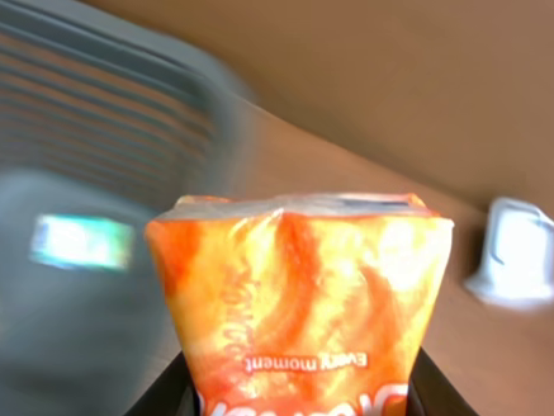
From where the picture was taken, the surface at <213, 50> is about 595 mm away.
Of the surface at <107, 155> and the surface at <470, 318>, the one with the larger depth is the surface at <470, 318>.
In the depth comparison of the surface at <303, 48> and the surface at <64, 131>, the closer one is the surface at <64, 131>.
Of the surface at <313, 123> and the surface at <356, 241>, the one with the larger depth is the surface at <313, 123>.
